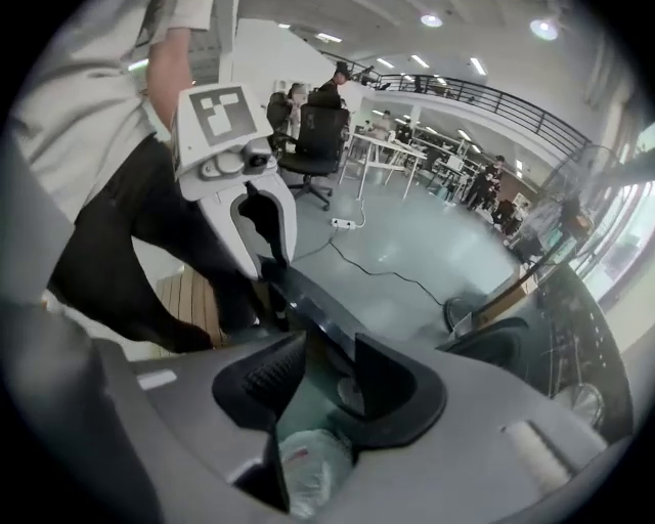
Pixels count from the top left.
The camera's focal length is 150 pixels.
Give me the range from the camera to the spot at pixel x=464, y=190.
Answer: 2.99 metres
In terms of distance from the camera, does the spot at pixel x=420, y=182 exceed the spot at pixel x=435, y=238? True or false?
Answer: true
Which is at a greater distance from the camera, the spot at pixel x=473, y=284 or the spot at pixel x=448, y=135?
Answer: the spot at pixel x=448, y=135
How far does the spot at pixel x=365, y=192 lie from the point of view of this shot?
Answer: 2.06 metres
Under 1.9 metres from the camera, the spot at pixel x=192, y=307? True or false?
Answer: true
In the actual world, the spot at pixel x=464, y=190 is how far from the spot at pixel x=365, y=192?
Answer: 3.10 metres
